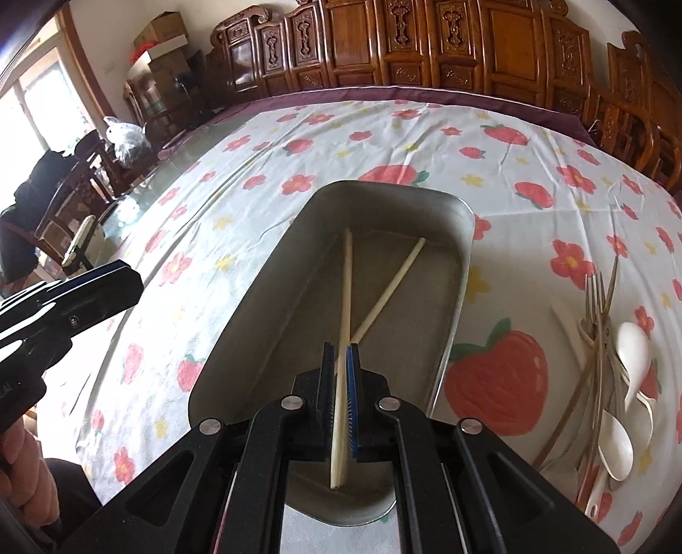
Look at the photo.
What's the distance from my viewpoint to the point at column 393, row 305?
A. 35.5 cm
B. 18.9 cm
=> B
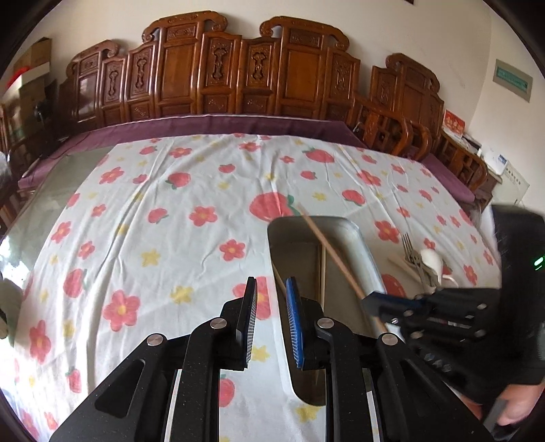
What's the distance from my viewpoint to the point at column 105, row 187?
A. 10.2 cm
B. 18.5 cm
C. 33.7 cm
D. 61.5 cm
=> C
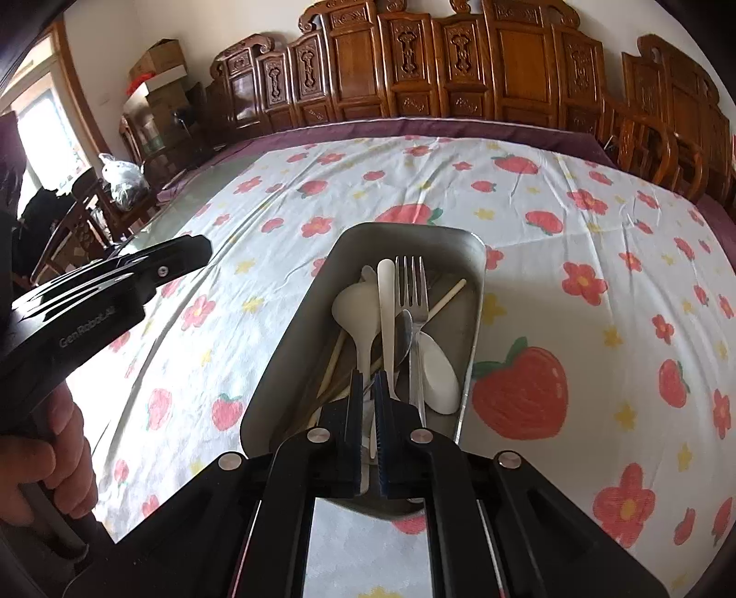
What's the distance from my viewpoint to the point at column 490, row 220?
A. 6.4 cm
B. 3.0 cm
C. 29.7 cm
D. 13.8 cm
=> C
